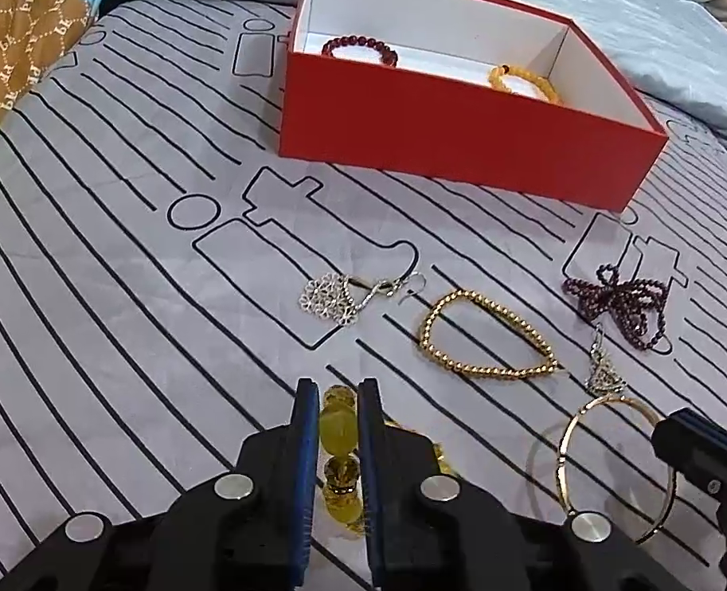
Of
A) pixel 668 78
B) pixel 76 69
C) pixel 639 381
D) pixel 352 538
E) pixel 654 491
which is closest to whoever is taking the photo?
pixel 352 538

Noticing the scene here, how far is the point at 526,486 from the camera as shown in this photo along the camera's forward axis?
0.180 meters

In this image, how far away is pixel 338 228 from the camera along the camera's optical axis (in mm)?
240

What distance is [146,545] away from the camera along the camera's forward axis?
6.4cm

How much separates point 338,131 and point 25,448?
0.698 feet

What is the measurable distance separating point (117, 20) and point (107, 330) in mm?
320

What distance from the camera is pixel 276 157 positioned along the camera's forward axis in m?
0.264

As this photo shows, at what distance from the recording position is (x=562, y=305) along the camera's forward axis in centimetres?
23.9

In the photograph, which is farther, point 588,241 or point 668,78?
point 668,78

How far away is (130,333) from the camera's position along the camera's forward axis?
185 millimetres

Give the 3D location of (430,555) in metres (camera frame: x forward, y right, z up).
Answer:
(0.066, 0.010, -0.039)

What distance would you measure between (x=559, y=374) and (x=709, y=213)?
24.5 centimetres

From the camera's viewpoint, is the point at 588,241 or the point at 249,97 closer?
the point at 588,241

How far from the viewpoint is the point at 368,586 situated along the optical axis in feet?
0.485

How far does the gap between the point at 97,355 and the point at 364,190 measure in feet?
0.519

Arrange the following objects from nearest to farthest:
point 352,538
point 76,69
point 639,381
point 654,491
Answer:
point 352,538, point 654,491, point 639,381, point 76,69

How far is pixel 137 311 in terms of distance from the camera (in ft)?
0.626

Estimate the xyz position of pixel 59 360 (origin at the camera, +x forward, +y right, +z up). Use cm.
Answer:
(16.9, -12.2, -2.8)

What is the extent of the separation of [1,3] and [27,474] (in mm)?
394

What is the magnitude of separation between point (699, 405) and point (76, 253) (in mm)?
327

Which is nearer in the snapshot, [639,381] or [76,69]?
[639,381]

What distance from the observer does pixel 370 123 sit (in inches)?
9.69

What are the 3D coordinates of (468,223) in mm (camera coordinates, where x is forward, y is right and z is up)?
(258, 57, 38)
